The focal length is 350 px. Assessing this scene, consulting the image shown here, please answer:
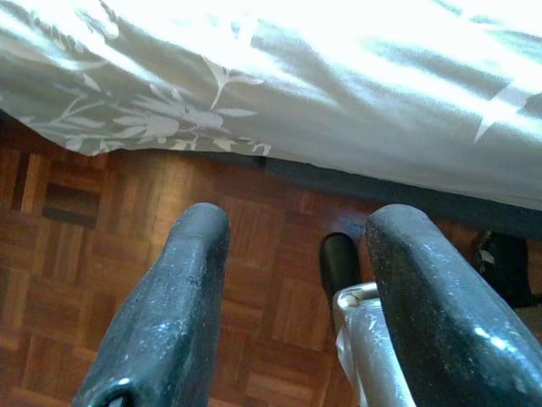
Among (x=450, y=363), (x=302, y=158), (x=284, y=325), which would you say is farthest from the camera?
(x=284, y=325)

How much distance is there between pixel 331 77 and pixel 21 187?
787 millimetres

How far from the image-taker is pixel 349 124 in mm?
245

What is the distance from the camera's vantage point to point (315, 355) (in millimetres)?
689

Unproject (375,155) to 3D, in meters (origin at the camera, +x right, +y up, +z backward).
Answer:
(0.087, 0.039, -0.278)

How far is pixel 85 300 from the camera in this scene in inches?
29.18

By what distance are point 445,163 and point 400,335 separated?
21.4 cm

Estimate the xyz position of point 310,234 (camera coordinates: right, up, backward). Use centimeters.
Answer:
(8.3, -6.0, -67.9)

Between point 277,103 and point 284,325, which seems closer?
point 277,103

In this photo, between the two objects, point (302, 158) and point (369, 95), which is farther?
point (302, 158)

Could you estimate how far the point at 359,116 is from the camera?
23.6 cm

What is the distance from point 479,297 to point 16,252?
92.0cm

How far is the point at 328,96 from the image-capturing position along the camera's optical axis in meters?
0.230

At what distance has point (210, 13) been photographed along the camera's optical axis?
8.74 inches

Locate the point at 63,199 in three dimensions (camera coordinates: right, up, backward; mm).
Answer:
(-438, 10, -742)

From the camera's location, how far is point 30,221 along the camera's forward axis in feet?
2.472

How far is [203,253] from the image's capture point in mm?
73

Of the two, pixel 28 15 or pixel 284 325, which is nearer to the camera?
pixel 28 15

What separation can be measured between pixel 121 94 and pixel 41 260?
637 millimetres

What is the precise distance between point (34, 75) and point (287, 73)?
216 millimetres

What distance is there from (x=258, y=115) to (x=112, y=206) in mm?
571

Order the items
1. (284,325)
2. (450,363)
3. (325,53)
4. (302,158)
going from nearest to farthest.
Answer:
1. (450,363)
2. (325,53)
3. (302,158)
4. (284,325)

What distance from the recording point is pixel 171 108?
0.286m
